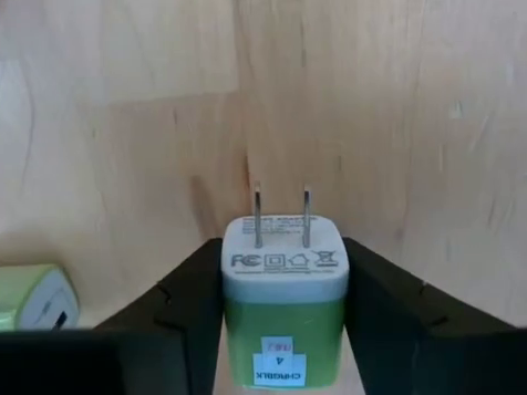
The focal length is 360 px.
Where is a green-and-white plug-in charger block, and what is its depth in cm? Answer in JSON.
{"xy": [287, 274], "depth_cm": 8.4}
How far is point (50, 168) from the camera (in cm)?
10.6
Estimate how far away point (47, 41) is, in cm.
9.2
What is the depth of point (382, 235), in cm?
10.9
